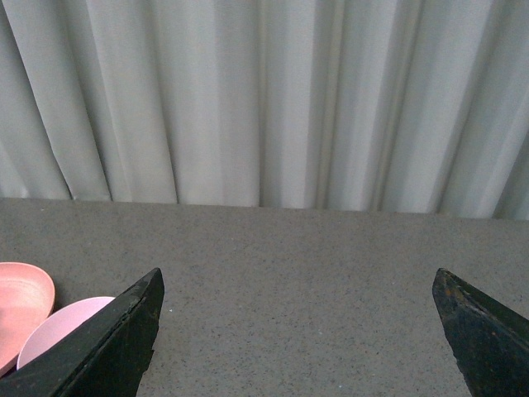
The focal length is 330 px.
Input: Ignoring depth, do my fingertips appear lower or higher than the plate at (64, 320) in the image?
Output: Higher
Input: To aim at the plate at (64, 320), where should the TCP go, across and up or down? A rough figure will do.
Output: Left: 25 centimetres; down: 24 centimetres
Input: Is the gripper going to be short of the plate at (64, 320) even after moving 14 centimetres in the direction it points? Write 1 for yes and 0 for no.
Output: 1
